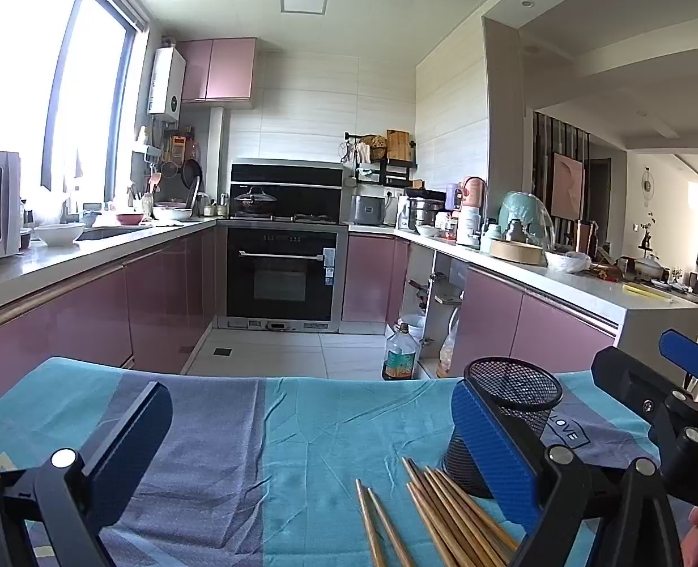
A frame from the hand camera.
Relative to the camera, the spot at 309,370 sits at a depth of 1.96 m.
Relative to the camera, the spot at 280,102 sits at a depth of 2.60 m.
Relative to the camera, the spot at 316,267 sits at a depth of 2.42 m.
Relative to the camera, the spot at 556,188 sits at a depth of 3.14 m.
